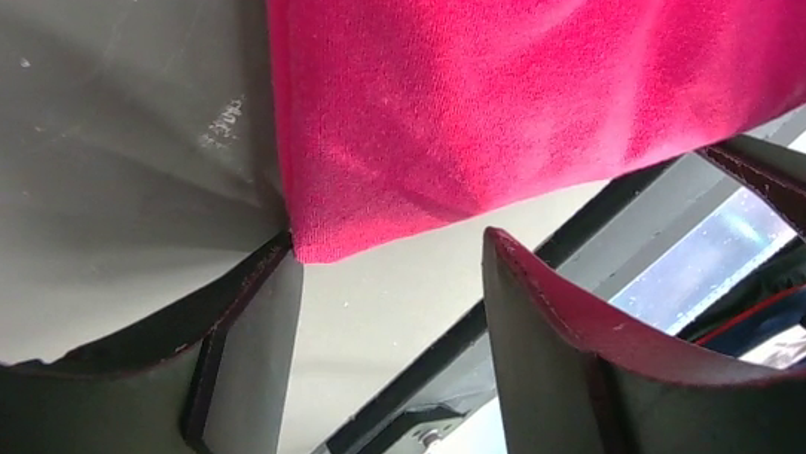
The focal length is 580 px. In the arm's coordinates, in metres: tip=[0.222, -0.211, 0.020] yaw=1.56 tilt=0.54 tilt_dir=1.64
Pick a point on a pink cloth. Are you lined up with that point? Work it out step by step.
Pink cloth: pixel (524, 5)
Going straight down, the gripper lands at: (366, 211)
Offset right in the image: about 0.023 m
Offset up in the image: about 0.067 m
Image right, in the arm's axes = (cos(yaw), sin(yaw)) = (cos(1.56), sin(1.56)) = (0.011, 1.000)
Image up, in the arm's axes = (-sin(yaw), cos(yaw)) = (-1.000, 0.011)
Move = offset right * image right + offset up * image up = 0.023 * (0.011, 1.000) + 0.067 * (-1.000, 0.011) = (-0.067, 0.024) m
Goal = tip + move = (0.222, -0.211) + (-0.067, 0.024) = (0.155, -0.187) m
Distance to move = sqrt((-0.067)^2 + 0.024^2) = 0.071 m
Lined up (within 0.02 m)? 0.071 >= 0.02, so no
